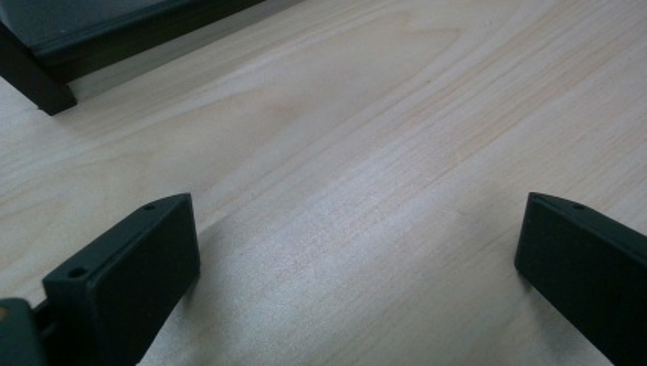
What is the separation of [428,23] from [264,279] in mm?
139

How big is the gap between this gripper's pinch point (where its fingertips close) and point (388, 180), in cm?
1.6

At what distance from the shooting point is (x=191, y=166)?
0.393 ft

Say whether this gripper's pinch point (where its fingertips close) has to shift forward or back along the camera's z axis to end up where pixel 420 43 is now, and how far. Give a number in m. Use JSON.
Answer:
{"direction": "forward", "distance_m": 0.038}

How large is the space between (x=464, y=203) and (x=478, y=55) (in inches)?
3.00

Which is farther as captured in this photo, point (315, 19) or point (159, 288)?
point (315, 19)

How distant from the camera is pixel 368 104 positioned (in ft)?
0.440

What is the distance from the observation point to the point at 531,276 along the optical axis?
0.088 m

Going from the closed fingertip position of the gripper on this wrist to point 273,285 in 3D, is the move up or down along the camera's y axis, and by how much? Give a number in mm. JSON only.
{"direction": "down", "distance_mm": 24}

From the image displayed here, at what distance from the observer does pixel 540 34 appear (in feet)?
0.510

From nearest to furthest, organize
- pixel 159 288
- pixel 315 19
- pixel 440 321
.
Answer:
pixel 159 288
pixel 440 321
pixel 315 19

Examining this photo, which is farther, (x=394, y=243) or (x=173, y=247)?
(x=394, y=243)

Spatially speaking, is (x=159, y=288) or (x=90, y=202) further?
(x=90, y=202)

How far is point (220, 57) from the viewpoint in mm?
147

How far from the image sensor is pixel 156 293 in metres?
0.069

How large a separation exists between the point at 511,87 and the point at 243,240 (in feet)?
0.410

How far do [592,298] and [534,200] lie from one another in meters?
0.024

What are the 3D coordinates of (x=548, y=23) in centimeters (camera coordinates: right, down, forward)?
(10.9, -7.8, 16.0)

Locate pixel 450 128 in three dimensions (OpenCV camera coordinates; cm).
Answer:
(4.9, -2.1, 12.8)

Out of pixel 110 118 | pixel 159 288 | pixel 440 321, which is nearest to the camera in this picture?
pixel 159 288

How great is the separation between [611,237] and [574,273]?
0.012m

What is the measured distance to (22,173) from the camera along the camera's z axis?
0.118 metres

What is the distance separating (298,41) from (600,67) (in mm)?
135

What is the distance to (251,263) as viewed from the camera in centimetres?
10.3

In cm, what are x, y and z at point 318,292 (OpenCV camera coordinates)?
(-0.2, 3.3, 9.9)

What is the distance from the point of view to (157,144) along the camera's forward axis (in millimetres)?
125

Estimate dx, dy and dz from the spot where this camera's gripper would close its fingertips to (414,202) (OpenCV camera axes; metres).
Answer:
(0.021, -0.001, 0.000)
